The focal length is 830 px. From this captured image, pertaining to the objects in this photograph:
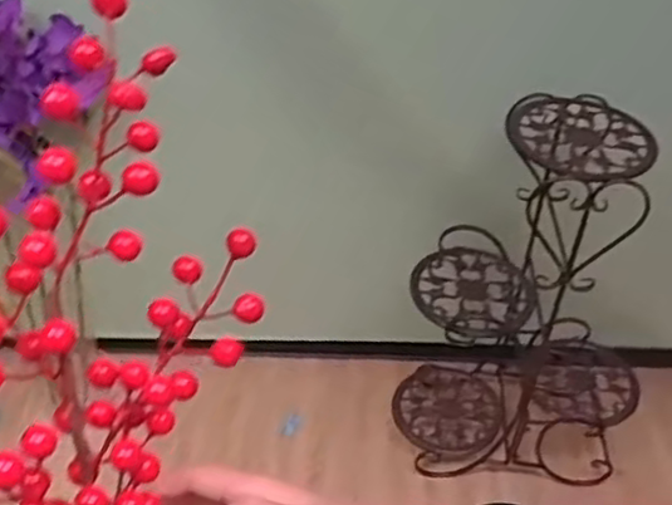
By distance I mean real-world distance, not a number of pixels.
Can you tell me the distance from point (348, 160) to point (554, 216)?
35.8 centimetres

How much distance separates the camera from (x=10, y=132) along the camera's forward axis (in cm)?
143.0

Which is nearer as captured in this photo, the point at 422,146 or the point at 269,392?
the point at 422,146

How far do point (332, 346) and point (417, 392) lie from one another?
226 mm

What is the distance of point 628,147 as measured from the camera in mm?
1234

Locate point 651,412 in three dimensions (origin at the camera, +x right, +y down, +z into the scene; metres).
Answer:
(0.649, 0.330, 1.688)

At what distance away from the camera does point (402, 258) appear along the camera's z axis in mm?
1611

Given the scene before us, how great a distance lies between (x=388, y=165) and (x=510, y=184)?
0.21 meters

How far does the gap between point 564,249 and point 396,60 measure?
381 mm

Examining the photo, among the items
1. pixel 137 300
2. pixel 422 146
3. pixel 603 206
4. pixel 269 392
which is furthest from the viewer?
pixel 269 392

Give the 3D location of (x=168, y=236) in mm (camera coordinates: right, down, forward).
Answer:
(-313, -29, 1555)

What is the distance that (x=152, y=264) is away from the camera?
1619 millimetres

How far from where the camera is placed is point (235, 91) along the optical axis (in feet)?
4.00

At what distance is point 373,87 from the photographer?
1236 mm

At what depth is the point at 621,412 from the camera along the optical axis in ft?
5.08

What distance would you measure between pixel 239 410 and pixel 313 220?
58.0 cm

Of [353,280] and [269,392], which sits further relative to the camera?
[269,392]

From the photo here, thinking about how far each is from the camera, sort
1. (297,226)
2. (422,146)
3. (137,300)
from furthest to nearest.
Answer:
(137,300) → (297,226) → (422,146)

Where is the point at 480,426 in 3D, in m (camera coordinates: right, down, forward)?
(0.287, 0.345, 1.631)

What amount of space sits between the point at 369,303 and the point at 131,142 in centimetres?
135.9

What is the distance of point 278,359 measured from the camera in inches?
72.53

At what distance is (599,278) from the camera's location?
1.29m
